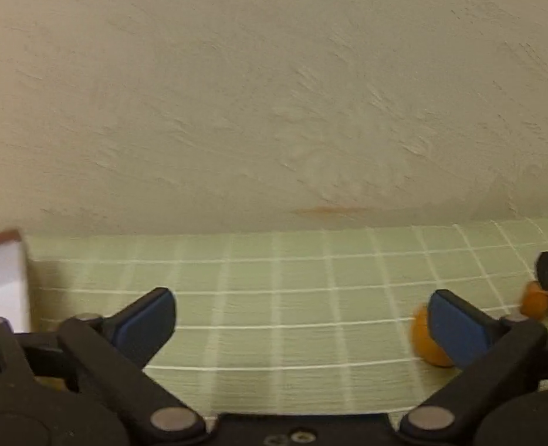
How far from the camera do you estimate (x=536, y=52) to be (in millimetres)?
310

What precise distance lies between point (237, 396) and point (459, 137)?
0.915 ft

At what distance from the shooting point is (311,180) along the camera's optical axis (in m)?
0.37

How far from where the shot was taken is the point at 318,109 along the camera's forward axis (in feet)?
1.13

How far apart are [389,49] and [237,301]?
0.732 ft

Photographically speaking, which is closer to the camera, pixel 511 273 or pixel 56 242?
pixel 511 273

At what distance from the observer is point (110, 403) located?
70mm

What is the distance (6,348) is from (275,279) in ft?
0.77

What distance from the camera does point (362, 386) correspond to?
21.8 centimetres

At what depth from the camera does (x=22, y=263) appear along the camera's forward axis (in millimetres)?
263

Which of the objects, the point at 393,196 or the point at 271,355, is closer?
the point at 271,355

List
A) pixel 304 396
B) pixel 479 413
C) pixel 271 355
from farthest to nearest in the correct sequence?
pixel 271 355 > pixel 304 396 > pixel 479 413

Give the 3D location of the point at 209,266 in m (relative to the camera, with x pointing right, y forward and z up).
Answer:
(-0.048, 0.326, -0.033)

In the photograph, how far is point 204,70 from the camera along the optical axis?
0.33 m

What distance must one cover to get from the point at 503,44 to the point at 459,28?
4.5 cm

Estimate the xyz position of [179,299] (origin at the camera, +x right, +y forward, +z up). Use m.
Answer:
(-0.066, 0.295, -0.053)

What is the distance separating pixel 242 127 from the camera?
1.153 feet

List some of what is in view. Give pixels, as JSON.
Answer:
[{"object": "round orange fruit", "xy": [420, 341]}]
